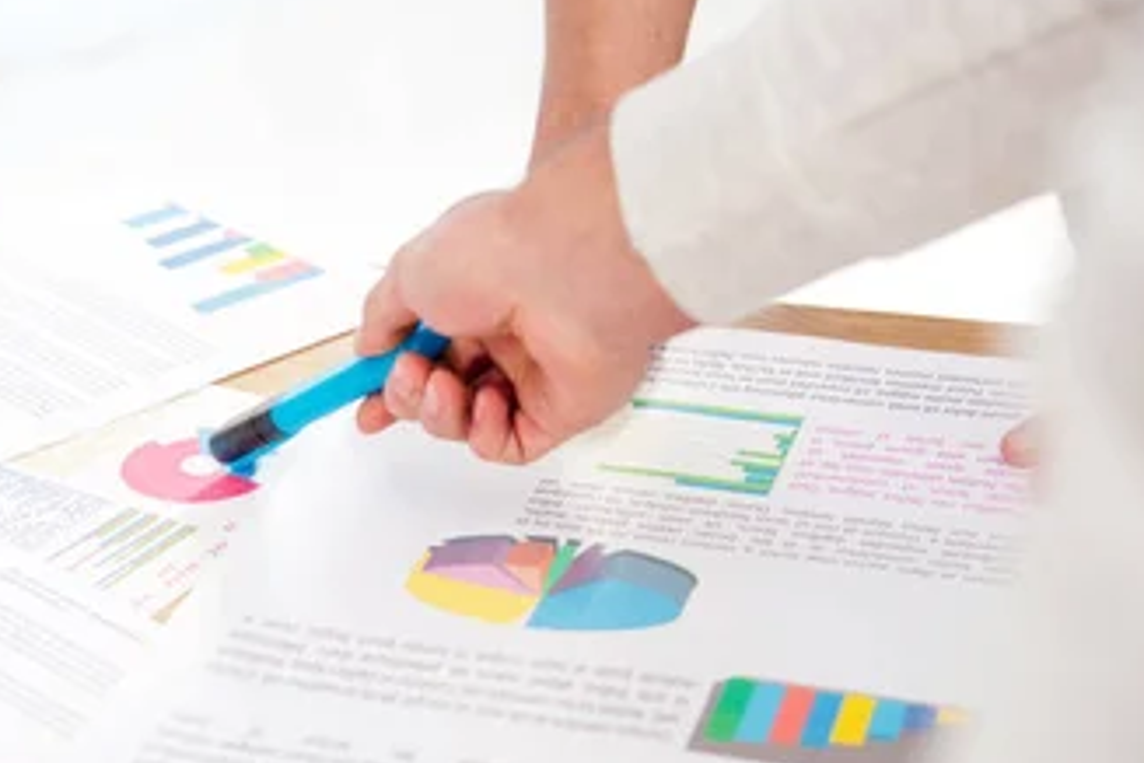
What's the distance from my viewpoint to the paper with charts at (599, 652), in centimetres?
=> Around 81 cm.
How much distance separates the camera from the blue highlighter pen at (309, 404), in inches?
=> Around 36 in.
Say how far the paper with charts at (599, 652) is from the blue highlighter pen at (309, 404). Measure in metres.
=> Around 0.14 m.
